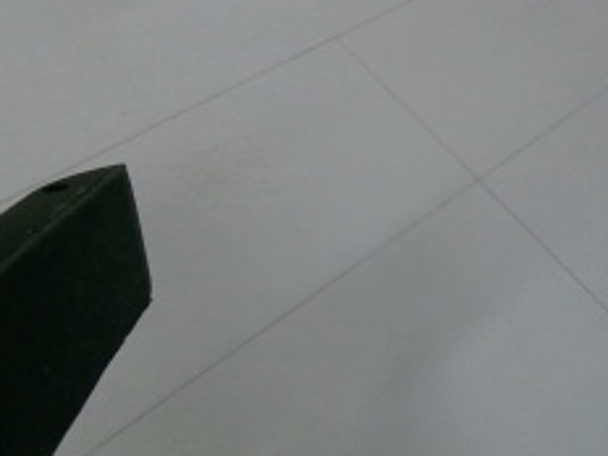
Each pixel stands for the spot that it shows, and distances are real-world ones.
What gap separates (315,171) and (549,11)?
147 millimetres

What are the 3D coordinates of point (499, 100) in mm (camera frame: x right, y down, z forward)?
(84, -55, 236)

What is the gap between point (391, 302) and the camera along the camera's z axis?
0.634 feet

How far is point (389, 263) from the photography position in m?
0.200

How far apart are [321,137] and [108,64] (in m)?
0.092

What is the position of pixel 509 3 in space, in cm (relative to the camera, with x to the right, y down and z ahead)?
(9.9, -10.8, 26.4)

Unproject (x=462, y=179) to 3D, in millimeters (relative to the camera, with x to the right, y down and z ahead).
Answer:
(62, -19, 217)

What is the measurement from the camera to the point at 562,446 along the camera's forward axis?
168mm

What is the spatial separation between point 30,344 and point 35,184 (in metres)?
0.163

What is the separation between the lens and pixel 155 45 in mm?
251

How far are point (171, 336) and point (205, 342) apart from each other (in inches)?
0.43

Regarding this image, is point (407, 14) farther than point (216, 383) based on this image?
Yes

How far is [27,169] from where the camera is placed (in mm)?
222

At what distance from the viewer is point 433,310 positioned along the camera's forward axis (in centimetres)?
19.1

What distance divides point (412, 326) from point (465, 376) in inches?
0.94

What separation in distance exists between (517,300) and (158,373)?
0.121 meters

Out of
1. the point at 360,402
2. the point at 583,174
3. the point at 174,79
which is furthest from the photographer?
the point at 174,79

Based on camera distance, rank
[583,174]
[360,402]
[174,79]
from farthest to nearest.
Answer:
[174,79]
[583,174]
[360,402]

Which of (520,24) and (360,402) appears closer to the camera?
(360,402)

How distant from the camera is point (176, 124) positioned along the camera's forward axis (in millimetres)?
231

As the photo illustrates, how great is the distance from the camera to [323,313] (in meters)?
0.192

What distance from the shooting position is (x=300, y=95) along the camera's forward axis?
0.780ft

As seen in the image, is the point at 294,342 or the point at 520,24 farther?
the point at 520,24
